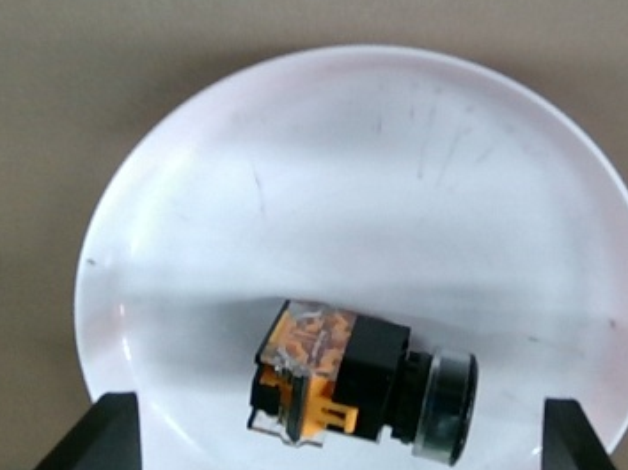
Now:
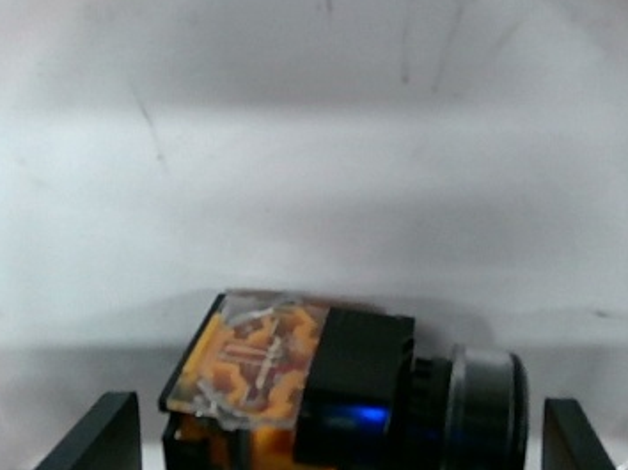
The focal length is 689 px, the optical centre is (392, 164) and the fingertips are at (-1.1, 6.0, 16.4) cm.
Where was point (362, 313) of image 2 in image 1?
[378, 320]
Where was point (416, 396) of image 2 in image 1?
[409, 372]
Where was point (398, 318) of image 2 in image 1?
[400, 326]
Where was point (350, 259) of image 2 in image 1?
[372, 285]
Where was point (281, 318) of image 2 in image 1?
[326, 318]
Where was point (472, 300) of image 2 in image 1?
[448, 320]
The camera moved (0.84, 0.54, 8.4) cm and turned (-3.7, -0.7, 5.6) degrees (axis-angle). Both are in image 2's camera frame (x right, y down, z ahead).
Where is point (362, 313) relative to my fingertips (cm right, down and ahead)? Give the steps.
Same point in image 1: (378, 320)
Lens distortion: small
Corrected for the turn = (378, 320) rotated by (3.7, 0.7, -5.6) degrees = (399, 274)
Parallax in y = 274 − 313 = -39 px
Pixels from centre = 274 − 164 = 110 px
Depth = (focal length × move down − pixels from centre × move ahead) / parallax = (689 × 0.54 − 110 × 8.4) / (-39) = (372.06 − 924) / (-39) = -551.94 / (-39) = 14.2 cm
Right of the camera = (x − centre x) × depth / focal length = (362 − 392) × 14.2 / 689 = -0.6 cm
Down from the camera = (y − centre y) × depth / focal length = (313 − 164) × 14.2 / 689 = 3.1 cm
Offset = (right, down, depth) − fingertips = (-0.6, 3.1, 14.2) − (-1.1, 6.0, 16.4) = (0.5, -2.9, -2.2) cm
Between the fingers? no
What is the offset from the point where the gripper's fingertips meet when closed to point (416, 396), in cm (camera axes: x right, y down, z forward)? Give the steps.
Same point in image 1: (409, 372)
Lens distortion: small
Corrected for the turn = (409, 372) rotated by (3.7, 0.7, -5.6) degrees = (435, 321)
Parallax in y = 321 − 396 = -75 px
Pixels from centre = 321 − 164 = 157 px
Depth = (focal length × move down − pixels from centre × move ahead) / parallax = (689 × 0.54 − 157 × 8.4) / (-75) = (372.06 − 1318.8) / (-75) = -946.74 / (-75) = 12.6 cm
Right of the camera = (x − centre x) × depth / focal length = (416 − 392) × 12.6 / 689 = 0.4 cm
Down from the camera = (y − centre y) × depth / focal length = (396 − 164) × 12.6 / 689 = 4.2 cm
Offset = (right, down, depth) − fingertips = (0.4, 4.2, 12.6) − (-1.1, 6.0, 16.4) = (1.5, -1.8, -3.8) cm
Between the fingers? no
